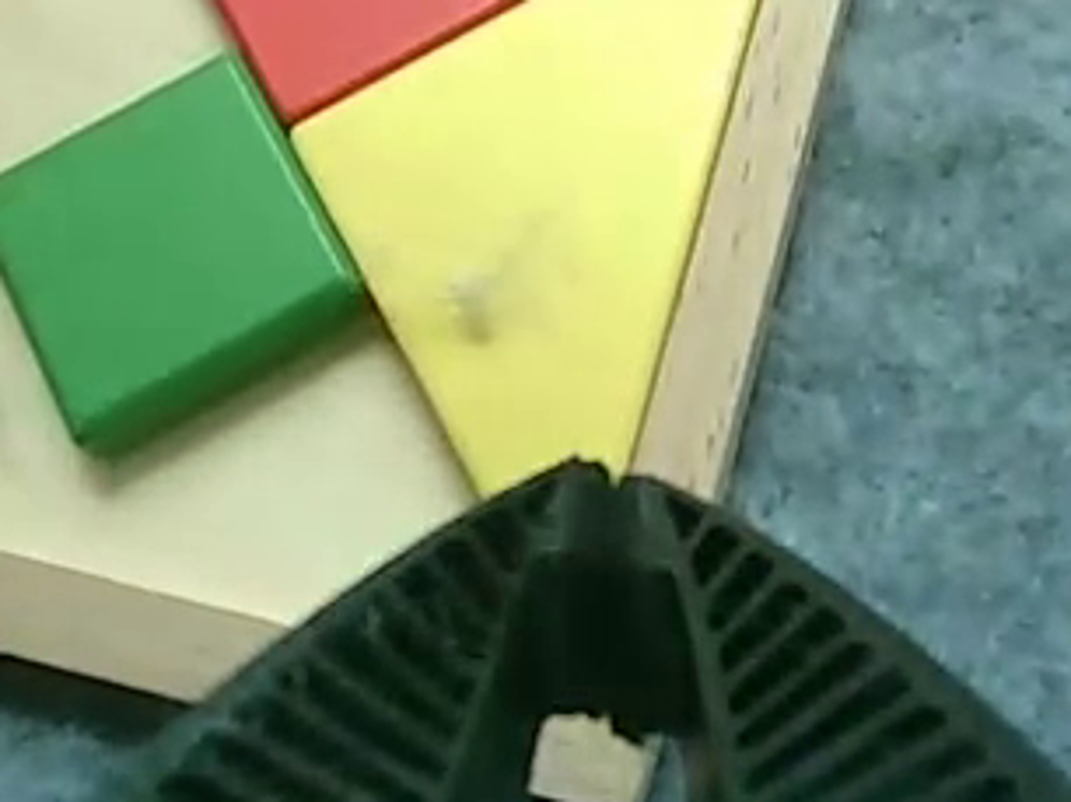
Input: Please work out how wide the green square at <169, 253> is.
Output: 3.4 centimeters
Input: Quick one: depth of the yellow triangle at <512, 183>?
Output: 17.6 centimeters
